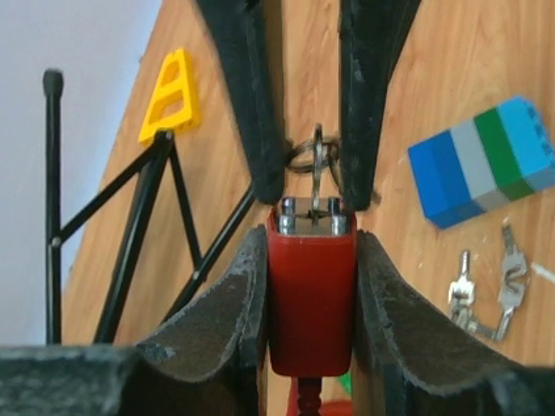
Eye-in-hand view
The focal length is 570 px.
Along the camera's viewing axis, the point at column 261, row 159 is 114 mm out.
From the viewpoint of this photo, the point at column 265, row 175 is 116 mm away.
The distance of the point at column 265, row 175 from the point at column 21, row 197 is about 690 mm.
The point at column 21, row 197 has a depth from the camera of 730 mm.
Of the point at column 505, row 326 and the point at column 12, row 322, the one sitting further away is the point at column 12, row 322.
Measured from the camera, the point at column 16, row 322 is 731 mm away.
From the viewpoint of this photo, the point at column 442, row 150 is 424 mm away.
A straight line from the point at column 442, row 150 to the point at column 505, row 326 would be 135 mm long.
